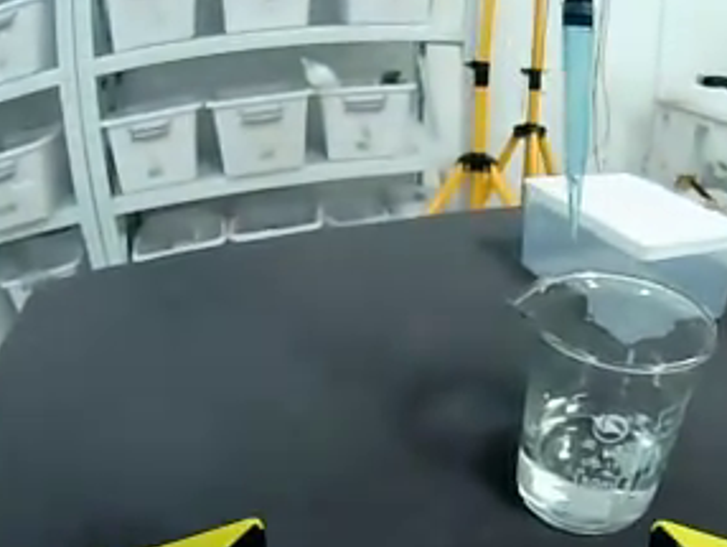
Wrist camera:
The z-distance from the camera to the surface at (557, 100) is 2.20 meters.
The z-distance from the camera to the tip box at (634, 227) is 0.28 meters.
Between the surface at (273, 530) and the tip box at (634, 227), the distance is 0.24 meters.
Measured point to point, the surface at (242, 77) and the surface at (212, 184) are 0.47 meters apart.
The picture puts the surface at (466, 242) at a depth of 0.43 meters.
